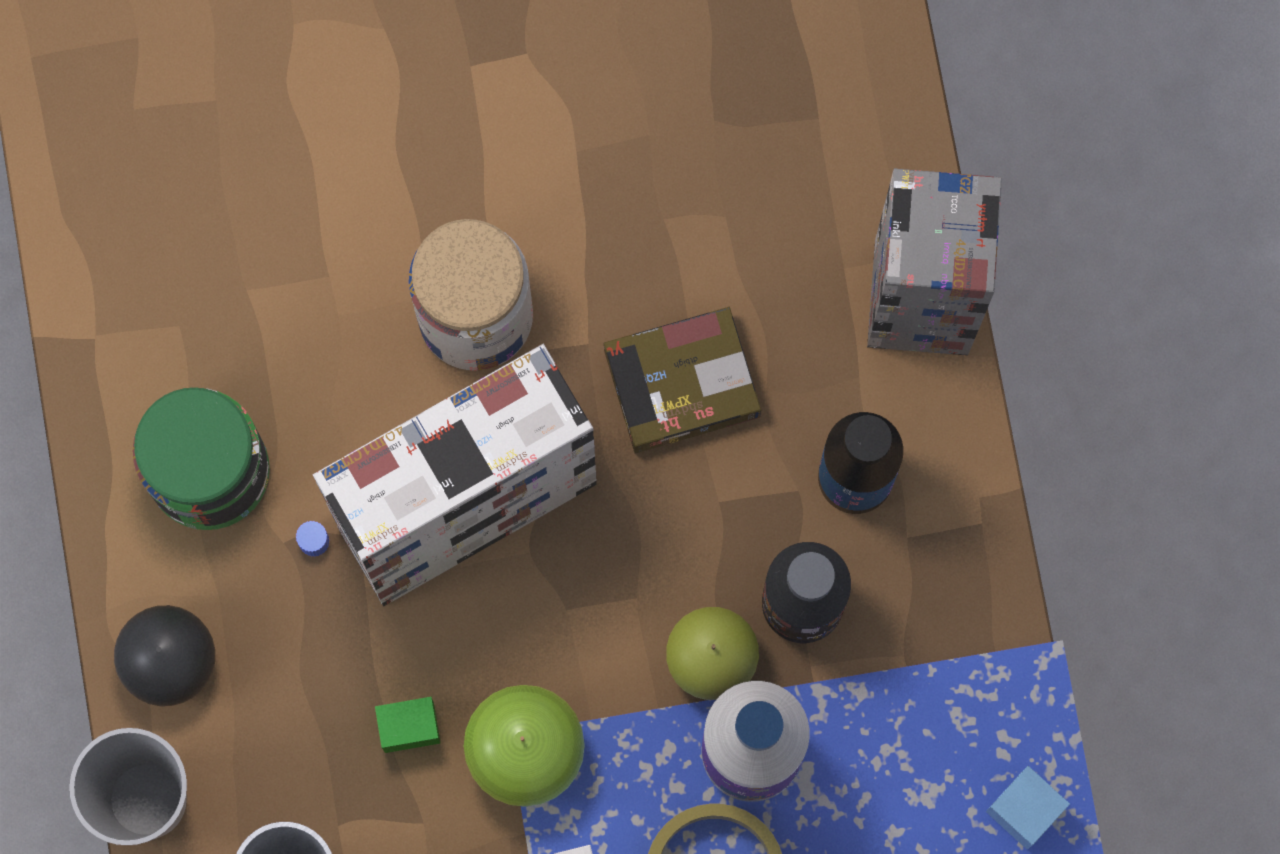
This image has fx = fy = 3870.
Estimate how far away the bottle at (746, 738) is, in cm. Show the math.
Physical size ≈ 6.5 cm
Edges: (705, 725), (803, 757)
Size in pixels = sqrt((803 - 705)^2 + (757 - 725)^2) = 103 px
Distance from the camera = focal length * physical size / size in pixels = 3870 * 6.5 / 103 = 244.2 cm
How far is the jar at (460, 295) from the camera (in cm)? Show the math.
Physical size ≈ 7.6 cm
Edges: (413, 303), (529, 286)
Size in pixels = sqrt((529 - 413)^2 + (303 - 286)^2) = 117 px
Distance from the camera = focal length * physical size / size in pixels = 3870 * 7.6 / 117 = 251.4 cm
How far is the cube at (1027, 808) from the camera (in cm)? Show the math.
Physical size ≈ 4.0 cm
Edges: (1007, 830), (1048, 785)
Size in pixels = sqrt((1048 - 1007)^2 + (830 - 785)^2) = 61 px
Distance from the camera = focal length * physical size / size in pixels = 3870 * 4.0 / 61 = 253.8 cm
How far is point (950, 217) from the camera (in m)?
2.442
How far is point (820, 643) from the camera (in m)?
2.592
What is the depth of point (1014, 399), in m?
3.485
